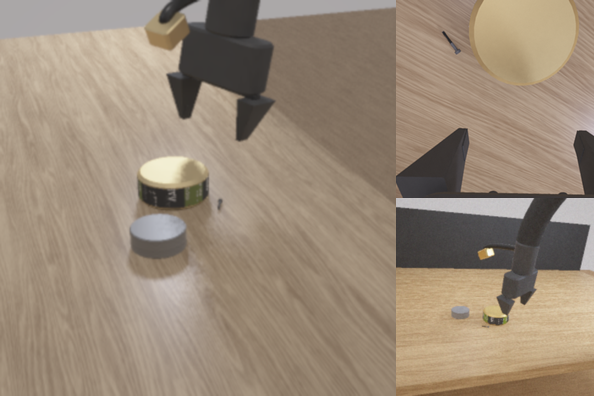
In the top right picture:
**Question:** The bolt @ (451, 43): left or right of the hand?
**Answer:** From what I can see, left.

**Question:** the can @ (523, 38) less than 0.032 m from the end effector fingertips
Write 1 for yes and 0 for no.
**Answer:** 0

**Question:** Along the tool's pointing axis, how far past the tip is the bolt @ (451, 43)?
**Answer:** About 6.3 cm, forward only.

